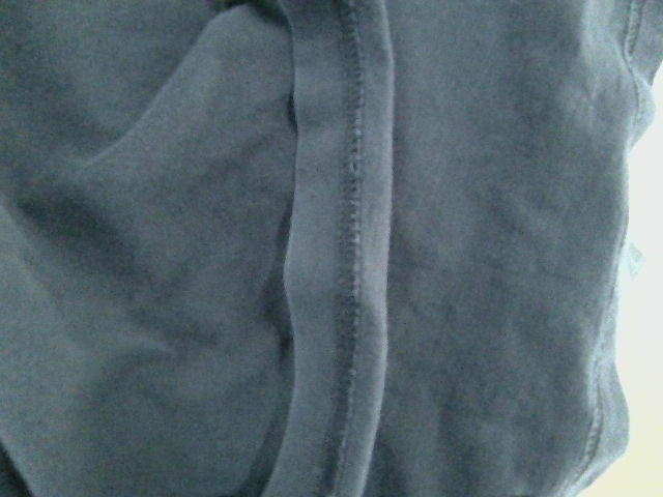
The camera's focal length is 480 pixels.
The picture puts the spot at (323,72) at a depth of one hundred forty-nine millimetres.
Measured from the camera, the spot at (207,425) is one hundred forty millimetres away.
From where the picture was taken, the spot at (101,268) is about one hundred forty millimetres away.
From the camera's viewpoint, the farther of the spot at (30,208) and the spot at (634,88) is the spot at (634,88).
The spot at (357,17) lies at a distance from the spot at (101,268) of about one hundred nine millimetres.
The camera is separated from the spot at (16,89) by one hundred forty-one millimetres.
